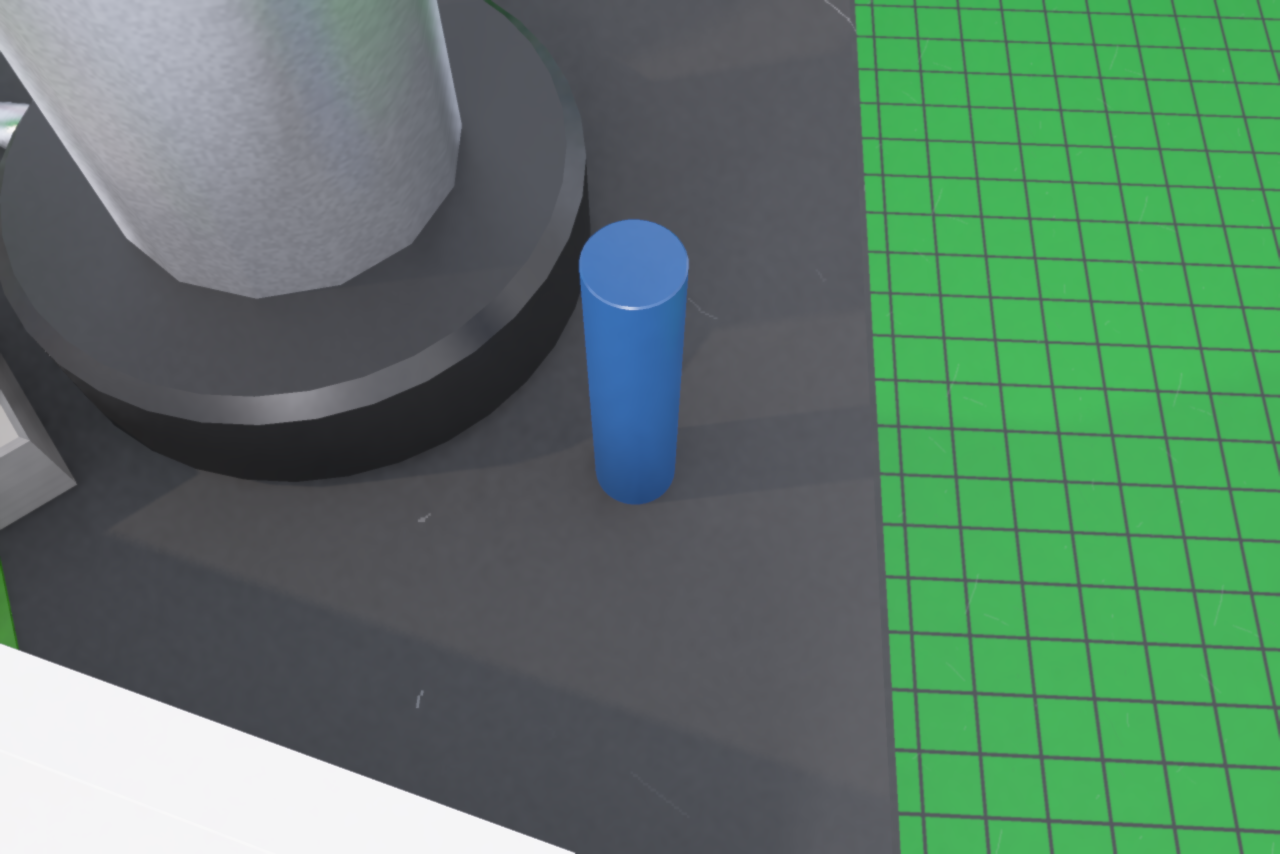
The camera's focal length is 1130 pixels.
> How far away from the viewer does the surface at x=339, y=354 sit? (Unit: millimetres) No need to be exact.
221mm
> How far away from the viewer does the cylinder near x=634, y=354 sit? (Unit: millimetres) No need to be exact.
187mm
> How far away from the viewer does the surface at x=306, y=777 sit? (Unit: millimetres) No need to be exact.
146mm
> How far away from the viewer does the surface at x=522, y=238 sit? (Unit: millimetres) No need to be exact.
233mm
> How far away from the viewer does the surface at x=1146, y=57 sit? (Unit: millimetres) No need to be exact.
1166mm
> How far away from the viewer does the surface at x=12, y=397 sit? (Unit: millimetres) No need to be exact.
237mm
